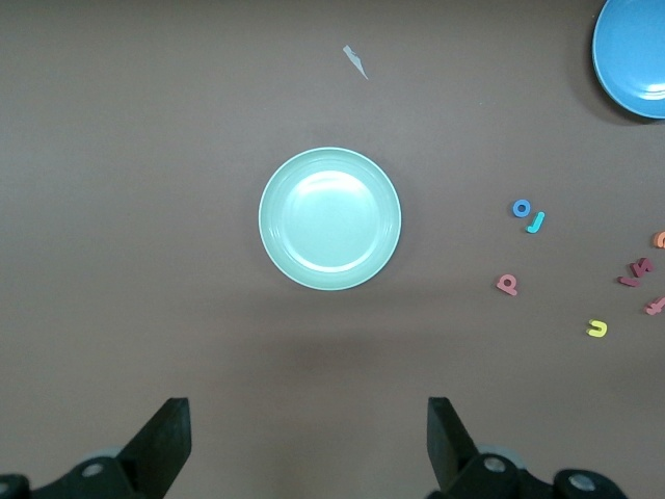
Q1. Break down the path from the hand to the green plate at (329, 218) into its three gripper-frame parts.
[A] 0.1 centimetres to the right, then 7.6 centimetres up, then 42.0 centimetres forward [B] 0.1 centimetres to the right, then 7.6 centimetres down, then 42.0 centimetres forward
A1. [A] 0.1 centimetres to the right, then 7.6 centimetres up, then 42.0 centimetres forward

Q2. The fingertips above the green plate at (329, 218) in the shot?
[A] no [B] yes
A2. [A] no

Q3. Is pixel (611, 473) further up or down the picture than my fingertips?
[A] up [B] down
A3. [B] down

